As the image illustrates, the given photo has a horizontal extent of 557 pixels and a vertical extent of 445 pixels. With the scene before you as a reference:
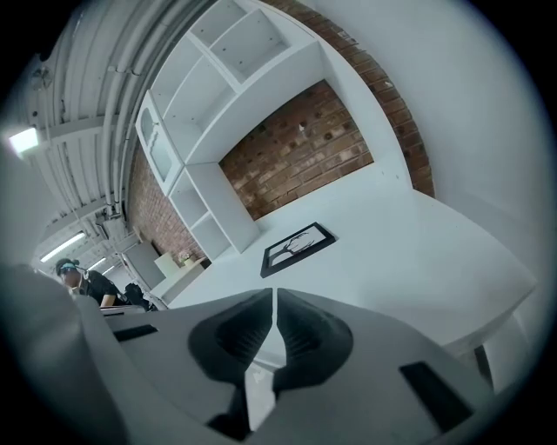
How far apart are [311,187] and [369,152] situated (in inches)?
13.51

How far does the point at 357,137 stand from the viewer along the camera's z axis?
1.631 ft

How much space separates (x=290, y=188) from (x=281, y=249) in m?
0.43

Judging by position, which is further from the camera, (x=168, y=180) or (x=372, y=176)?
(x=168, y=180)

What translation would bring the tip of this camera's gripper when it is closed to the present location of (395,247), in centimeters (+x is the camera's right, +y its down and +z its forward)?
(20.6, -1.5, 6.6)

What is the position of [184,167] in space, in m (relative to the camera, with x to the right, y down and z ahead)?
(-0.424, -0.269, 0.516)

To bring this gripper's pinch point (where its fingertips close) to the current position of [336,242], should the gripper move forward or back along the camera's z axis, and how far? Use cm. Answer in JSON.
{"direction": "forward", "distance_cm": 18.0}

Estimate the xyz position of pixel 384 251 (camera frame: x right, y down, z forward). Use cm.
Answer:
(18.2, 4.5, 18.2)

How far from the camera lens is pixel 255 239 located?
27.98 inches

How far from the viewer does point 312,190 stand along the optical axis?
682 millimetres

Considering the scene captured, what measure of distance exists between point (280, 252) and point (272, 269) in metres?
0.07

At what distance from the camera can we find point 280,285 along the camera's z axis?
262 millimetres

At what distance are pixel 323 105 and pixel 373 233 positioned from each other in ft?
2.10

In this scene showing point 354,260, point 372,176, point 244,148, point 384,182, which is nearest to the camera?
point 354,260

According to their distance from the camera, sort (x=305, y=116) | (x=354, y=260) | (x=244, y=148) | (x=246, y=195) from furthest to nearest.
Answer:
(x=246, y=195)
(x=244, y=148)
(x=305, y=116)
(x=354, y=260)

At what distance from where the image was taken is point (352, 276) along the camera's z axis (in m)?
0.18

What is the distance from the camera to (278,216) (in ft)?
2.34

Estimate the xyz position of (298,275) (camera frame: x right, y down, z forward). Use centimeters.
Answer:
(4.8, 10.5, 26.1)

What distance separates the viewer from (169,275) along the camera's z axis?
1.57m

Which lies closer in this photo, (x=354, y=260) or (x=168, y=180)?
(x=354, y=260)

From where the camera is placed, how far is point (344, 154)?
1.812ft

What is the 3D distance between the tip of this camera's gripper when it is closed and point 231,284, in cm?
33.2

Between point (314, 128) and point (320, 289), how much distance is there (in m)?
0.69

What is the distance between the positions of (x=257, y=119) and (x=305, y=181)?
38.9cm

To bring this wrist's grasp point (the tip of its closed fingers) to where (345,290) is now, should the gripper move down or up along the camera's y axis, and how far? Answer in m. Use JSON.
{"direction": "down", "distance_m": 0.044}

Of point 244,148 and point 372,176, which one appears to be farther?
point 244,148

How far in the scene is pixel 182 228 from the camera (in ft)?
4.25
